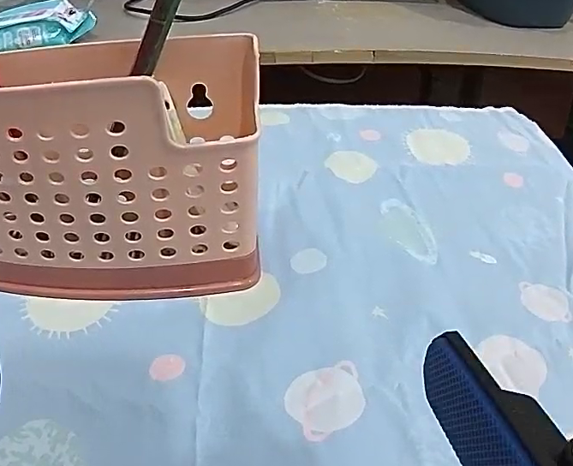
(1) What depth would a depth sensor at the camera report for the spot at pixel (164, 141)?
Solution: Roughly 26.1 centimetres from the viewpoint.
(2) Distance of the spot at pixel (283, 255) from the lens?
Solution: About 35.4 centimetres from the camera.
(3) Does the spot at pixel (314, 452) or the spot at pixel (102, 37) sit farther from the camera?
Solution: It would be the spot at pixel (102, 37).
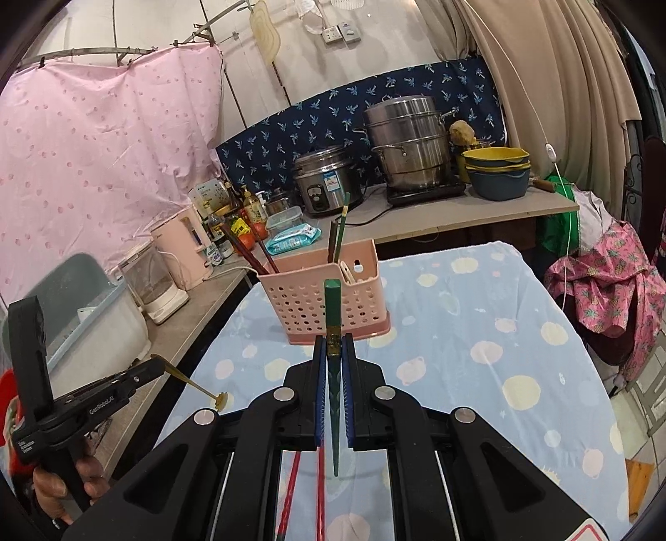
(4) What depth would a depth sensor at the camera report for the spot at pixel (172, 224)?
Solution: Roughly 68.2 centimetres from the viewpoint.
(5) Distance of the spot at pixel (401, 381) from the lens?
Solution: About 31.8 centimetres from the camera.
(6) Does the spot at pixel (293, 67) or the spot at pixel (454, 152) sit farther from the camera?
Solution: It would be the spot at pixel (293, 67).
